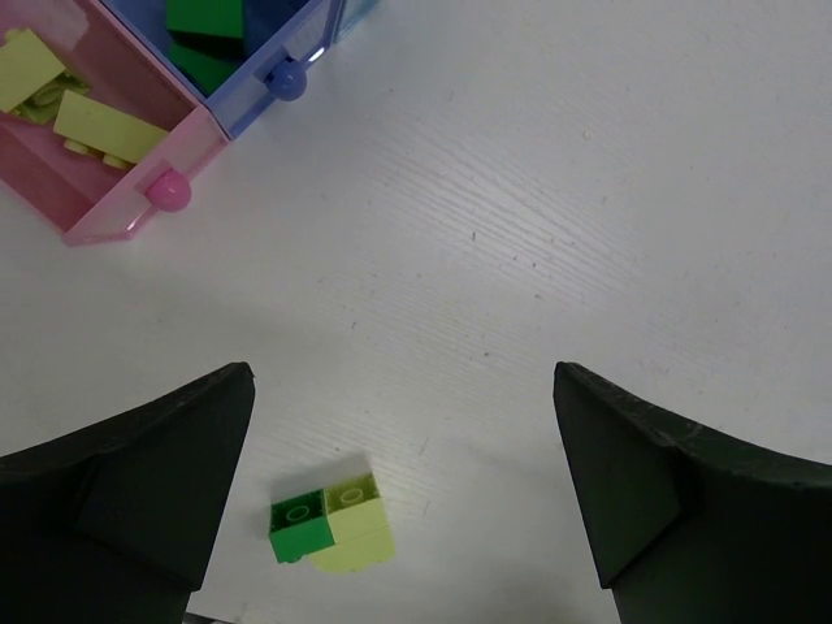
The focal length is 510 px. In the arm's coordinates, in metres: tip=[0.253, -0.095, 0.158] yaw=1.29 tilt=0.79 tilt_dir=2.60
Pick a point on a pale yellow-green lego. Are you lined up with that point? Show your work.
Pale yellow-green lego: at (91, 124)
Spot straight below the gripper: (344, 315)
Offset right in the picture ≈ -0.110 m
Offset up in the picture ≈ 0.091 m
Picture right, in the arm's axes = (cos(yaw), sin(yaw)) = (cos(1.29), sin(1.29)) = (0.277, 0.961)
Picture up, in the arm's axes = (-sin(yaw), cos(yaw)) = (-0.961, 0.277)
Move = offset right · picture right + offset up · picture up = -0.110 · (0.277, 0.961) + 0.091 · (-0.961, 0.277) = (-0.118, -0.081) m
Goal = tip + move = (0.253, -0.095) + (-0.118, -0.081) = (0.135, -0.176) m
Distance to move = √((-0.118)² + (-0.081)²) = 0.143 m
Lined up (within 0.02 m)? 0.143 ≥ 0.02, so no
